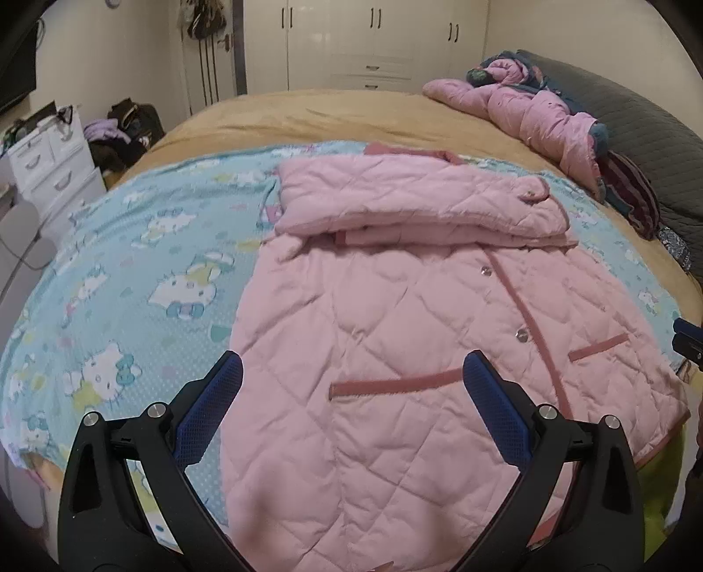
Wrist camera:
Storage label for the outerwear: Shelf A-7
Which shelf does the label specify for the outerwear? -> The label specifies shelf A-7 for the outerwear.
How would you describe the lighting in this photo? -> The scene has soft, fairly even indoor lighting, with dark corners at the edges of the frame.
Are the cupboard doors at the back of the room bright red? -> No, they are white or cream.
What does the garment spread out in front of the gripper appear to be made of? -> It appears to be made of padded, quilted fabric.
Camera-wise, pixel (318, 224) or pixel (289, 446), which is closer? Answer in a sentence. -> Between pixel (318, 224) and pixel (289, 446), the one closer to the camera is pixel (289, 446).
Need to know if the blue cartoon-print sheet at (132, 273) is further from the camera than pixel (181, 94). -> No.
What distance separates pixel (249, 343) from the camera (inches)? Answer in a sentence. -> From the look of it, pixel (249, 343) is 8.2 inches from the camera.
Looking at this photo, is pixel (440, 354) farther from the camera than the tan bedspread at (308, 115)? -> No.
